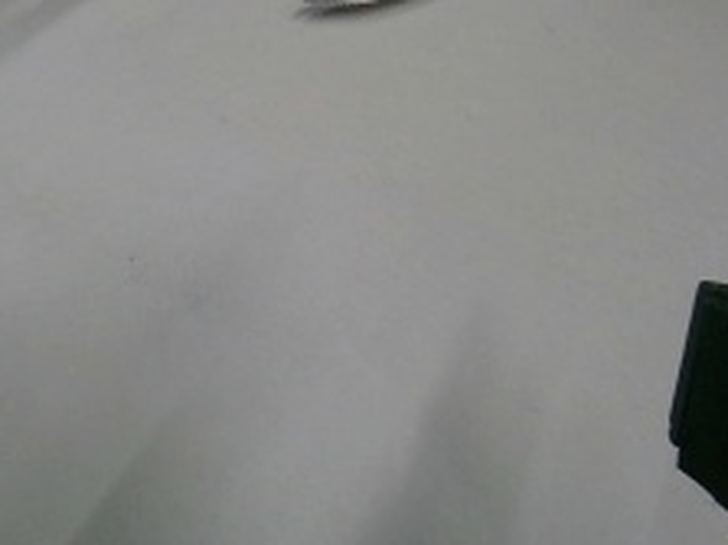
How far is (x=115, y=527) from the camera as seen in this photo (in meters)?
0.117

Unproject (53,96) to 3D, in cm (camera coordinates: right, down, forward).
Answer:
(-8.1, -4.6, 17.5)

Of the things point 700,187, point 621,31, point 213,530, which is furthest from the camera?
point 621,31

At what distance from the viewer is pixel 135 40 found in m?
0.195

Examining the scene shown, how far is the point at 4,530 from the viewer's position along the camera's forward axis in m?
0.112

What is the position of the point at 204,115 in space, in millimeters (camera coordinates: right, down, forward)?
(-43, -41, 183)

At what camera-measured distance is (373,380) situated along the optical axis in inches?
5.79

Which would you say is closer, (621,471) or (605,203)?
(621,471)

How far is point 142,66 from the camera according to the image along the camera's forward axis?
189 millimetres

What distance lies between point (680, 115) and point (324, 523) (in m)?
0.173

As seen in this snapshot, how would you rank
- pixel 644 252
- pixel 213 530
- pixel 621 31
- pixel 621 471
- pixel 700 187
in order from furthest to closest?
pixel 621 31 → pixel 700 187 → pixel 644 252 → pixel 621 471 → pixel 213 530

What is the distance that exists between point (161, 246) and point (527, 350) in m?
0.084

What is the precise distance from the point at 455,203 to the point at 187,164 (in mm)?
68

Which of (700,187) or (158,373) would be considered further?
(700,187)

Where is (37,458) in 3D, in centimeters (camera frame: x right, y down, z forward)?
(-5.8, 3.3, 12.0)

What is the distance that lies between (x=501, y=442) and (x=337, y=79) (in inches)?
4.42

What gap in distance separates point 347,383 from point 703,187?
12.6 centimetres

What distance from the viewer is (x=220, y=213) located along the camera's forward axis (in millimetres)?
164

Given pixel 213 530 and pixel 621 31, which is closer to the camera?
pixel 213 530

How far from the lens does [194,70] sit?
0.193m

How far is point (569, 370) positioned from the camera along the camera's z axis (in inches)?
6.34

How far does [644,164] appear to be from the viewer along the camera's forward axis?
0.211 metres

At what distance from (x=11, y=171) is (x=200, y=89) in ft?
0.185
